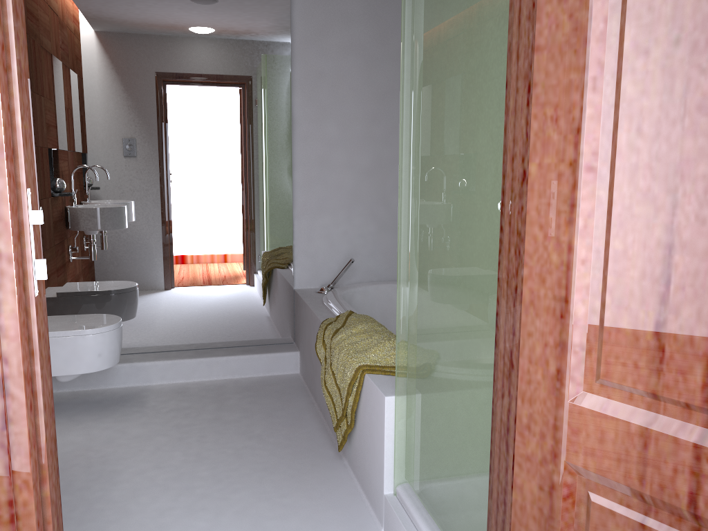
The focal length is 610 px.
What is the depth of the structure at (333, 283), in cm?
348.0
